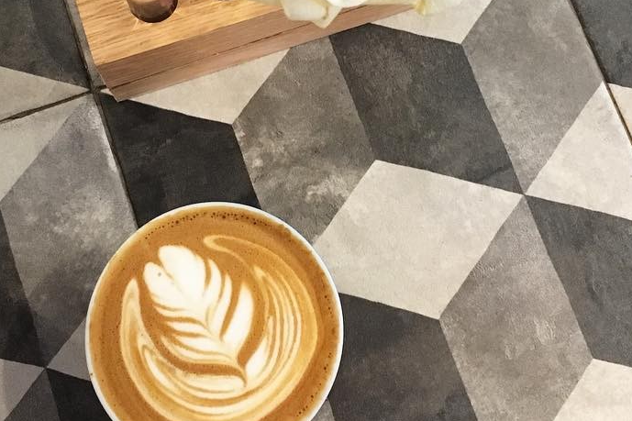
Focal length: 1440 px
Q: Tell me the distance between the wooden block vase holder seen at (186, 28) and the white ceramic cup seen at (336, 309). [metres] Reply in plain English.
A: As the crow flies, the wooden block vase holder seen at (186, 28) to the white ceramic cup seen at (336, 309) is 0.128 metres.
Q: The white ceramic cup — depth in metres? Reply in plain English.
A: The camera is separated from the white ceramic cup by 0.580 metres.
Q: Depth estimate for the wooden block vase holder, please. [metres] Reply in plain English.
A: From the lens, the wooden block vase holder is about 0.567 metres away.
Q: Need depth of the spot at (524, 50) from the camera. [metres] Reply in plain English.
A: Relative to the camera, the spot at (524, 50) sits at a depth of 0.689 metres.
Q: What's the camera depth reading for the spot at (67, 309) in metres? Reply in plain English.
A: The photo places the spot at (67, 309) at a depth of 0.650 metres.
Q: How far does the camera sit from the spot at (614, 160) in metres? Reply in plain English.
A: From the viewpoint of this photo, the spot at (614, 160) is 0.678 metres away.
